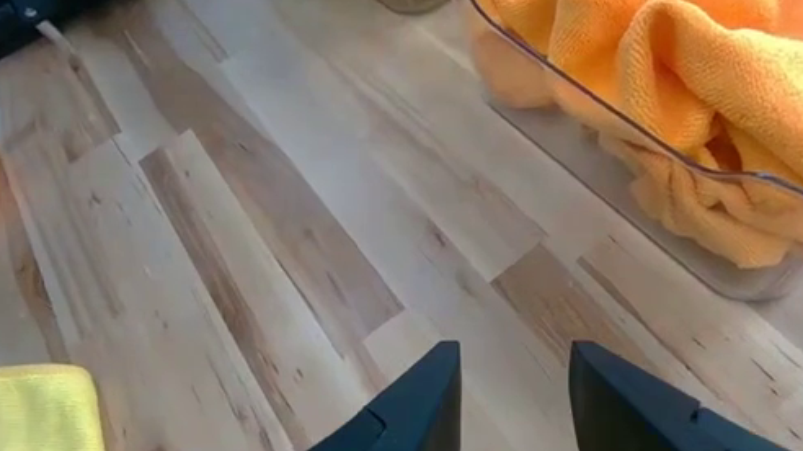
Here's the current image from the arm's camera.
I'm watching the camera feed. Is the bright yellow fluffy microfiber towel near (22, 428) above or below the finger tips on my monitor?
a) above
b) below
b
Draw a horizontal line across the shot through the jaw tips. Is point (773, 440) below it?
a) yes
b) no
a
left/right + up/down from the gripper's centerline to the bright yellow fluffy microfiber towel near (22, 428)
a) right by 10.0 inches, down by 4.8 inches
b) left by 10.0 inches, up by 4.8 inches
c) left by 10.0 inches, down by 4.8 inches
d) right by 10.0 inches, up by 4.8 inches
c
